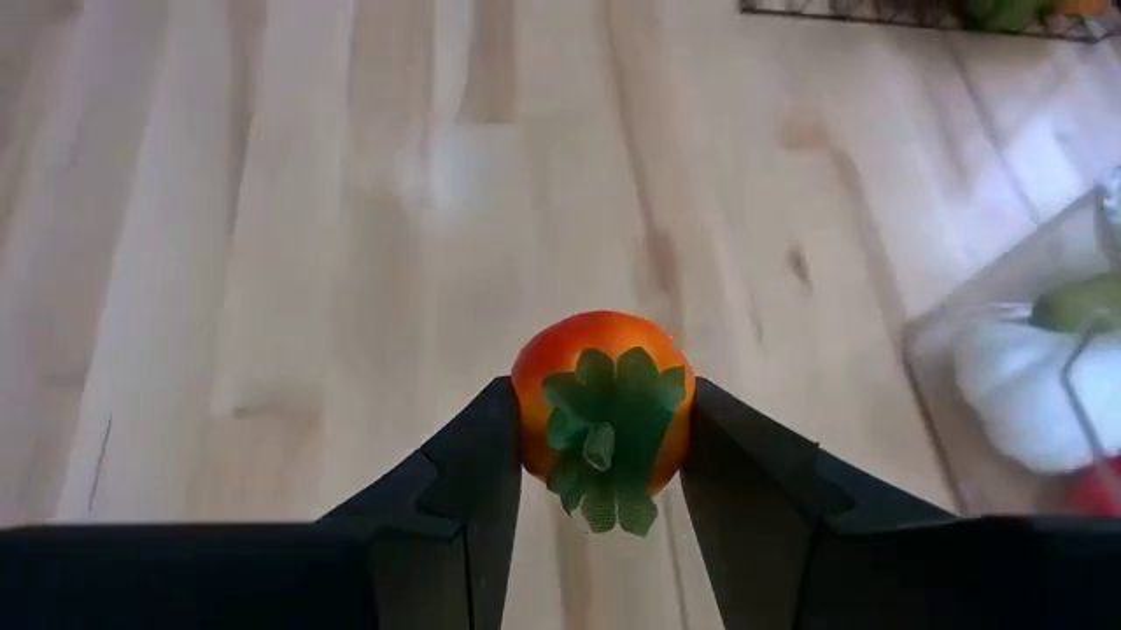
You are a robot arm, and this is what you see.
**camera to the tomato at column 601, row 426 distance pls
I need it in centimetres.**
9.0 cm

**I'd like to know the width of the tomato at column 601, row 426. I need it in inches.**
1.1 in

